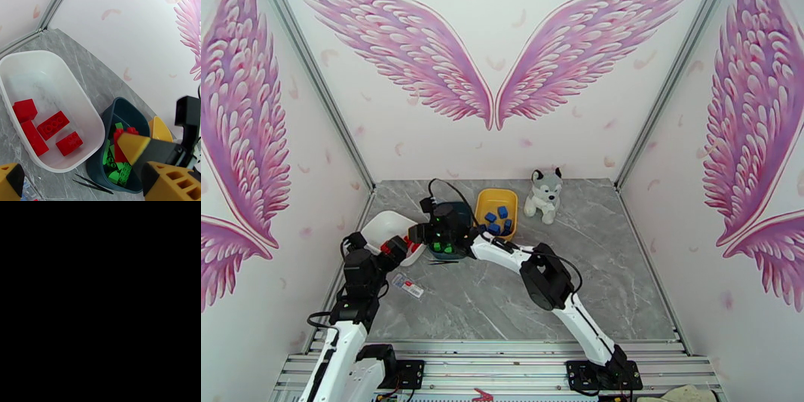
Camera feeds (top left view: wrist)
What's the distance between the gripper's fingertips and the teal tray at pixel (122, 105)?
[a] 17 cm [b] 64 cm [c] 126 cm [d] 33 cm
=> [d]
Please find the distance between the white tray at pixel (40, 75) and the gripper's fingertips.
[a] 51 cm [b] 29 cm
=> [b]
